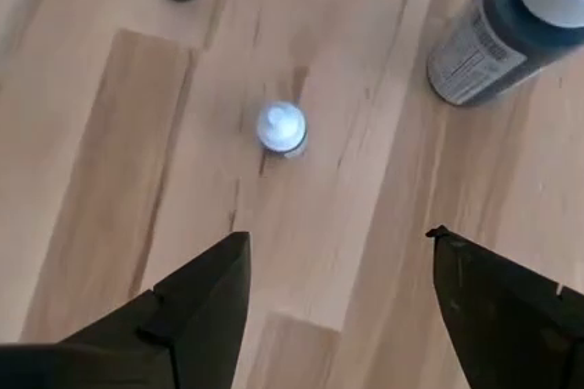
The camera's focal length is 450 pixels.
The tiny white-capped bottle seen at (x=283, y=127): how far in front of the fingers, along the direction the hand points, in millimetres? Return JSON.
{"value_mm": 61}
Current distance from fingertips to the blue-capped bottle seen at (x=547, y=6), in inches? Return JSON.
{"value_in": 3.1}
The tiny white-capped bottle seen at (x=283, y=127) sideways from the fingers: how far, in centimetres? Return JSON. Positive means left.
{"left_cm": 1.8}
